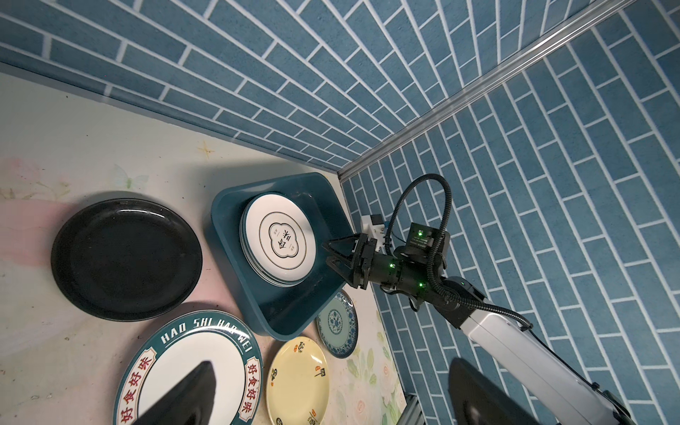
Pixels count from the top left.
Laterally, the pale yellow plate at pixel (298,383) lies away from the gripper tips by 2.2 inches to the left.
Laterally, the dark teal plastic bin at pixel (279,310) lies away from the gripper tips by 3.7 inches to the left.
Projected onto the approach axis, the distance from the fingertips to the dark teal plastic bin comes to 11.3 inches.
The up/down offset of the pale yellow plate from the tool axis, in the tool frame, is 13.6 inches down.
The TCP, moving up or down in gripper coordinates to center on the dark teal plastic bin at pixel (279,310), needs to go 9.6 inches down.
